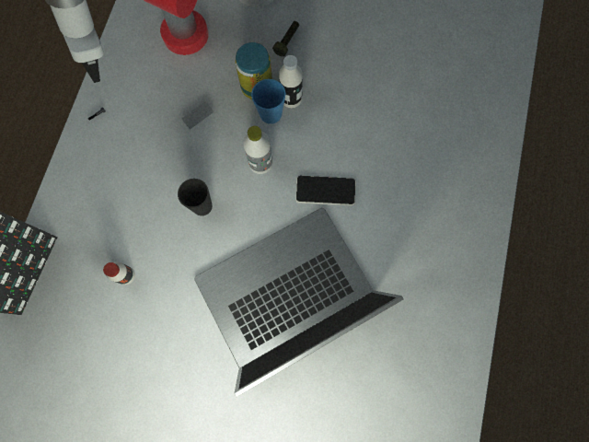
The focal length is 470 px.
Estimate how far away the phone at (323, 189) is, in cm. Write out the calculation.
True span: about 14.1 cm
Edge pixels: (296, 188), (355, 192)
Span in the image = sqrt((355 - 296)^2 + (192 - 188)^2) = 59 px
Distance = focal length * true span / span in the image = 470 * 14.1 / 59 = 112.3 cm
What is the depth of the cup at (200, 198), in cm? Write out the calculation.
True span: about 8.2 cm
Edge pixels: (181, 185), (212, 206)
Span in the image = sqrt((212 - 181)^2 + (206 - 185)^2) = 37 px
Distance = focal length * true span / span in the image = 470 * 8.2 / 37 = 104.2 cm
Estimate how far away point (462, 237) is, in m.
1.114
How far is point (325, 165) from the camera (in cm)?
116.2
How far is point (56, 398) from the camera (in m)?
1.033
